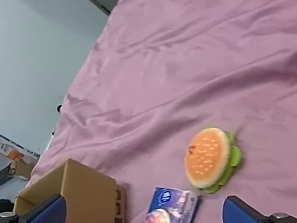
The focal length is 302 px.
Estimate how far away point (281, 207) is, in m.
0.225
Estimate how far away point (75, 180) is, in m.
0.337
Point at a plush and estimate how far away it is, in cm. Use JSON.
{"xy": [209, 159], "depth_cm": 27.0}
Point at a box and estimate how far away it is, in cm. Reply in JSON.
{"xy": [86, 216], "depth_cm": 32.0}
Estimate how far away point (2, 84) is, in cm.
141.7
